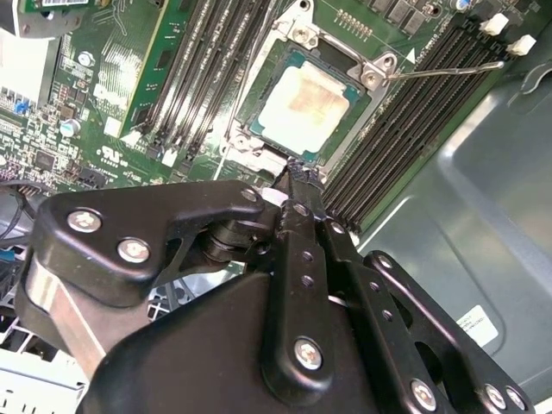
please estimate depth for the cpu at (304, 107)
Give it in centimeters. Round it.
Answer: Approximately 20 centimeters.
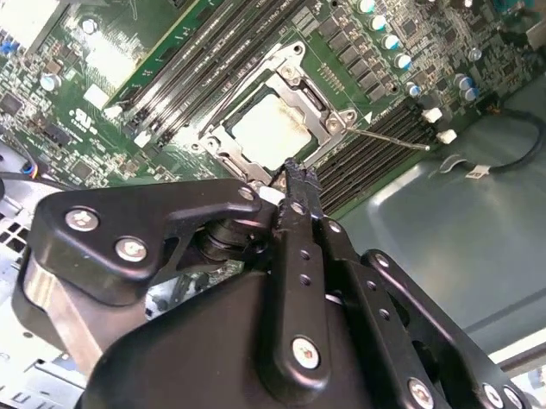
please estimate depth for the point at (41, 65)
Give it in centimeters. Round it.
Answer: Approximately 21 centimeters.
